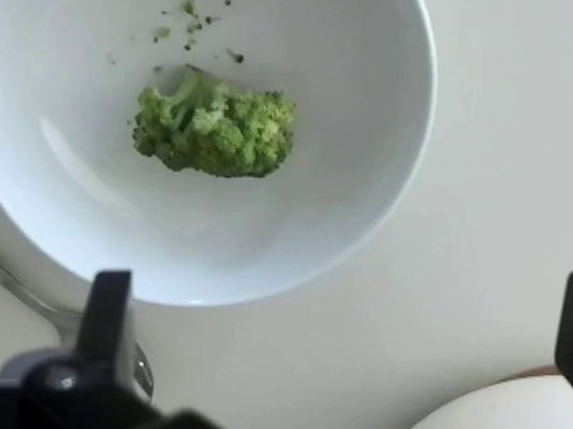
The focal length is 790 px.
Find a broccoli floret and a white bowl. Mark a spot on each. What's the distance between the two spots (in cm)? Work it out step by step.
Broccoli floret: at (215, 126), depth ≈ 33.0 cm
White bowl: at (220, 240), depth ≈ 35.9 cm
Offset in the image plane ≈ 4.8 cm
Depth offset = 35.9 − 33.0 = 2.9 cm
Straight-line distance = √(offset in the image plane² + depth offset²) = √(4.8² + 2.9²) = 5.6 cm
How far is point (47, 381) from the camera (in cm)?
11.3
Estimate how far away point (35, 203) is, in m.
0.34
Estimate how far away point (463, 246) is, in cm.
38.8
